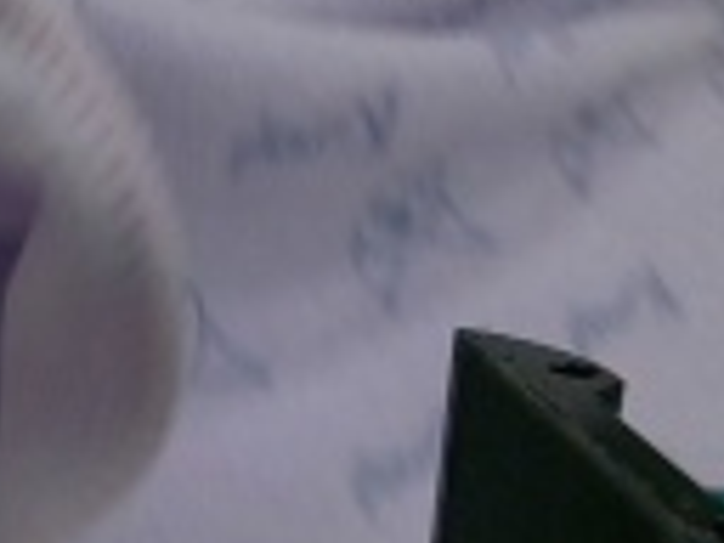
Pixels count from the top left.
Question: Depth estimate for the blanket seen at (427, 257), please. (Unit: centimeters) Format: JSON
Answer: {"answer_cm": 20.1}

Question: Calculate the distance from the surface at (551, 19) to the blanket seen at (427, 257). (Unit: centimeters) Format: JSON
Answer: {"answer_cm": 7.3}

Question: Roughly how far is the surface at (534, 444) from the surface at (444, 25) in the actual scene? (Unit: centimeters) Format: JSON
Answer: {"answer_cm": 14.9}

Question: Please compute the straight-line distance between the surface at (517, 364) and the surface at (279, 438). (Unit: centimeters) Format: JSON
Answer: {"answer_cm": 6.9}

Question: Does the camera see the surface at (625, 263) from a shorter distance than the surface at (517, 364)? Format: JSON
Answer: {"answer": false}

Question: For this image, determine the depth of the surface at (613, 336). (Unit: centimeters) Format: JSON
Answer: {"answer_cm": 21.2}

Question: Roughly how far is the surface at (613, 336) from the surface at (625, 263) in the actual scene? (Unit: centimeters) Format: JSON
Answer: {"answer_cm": 1.7}

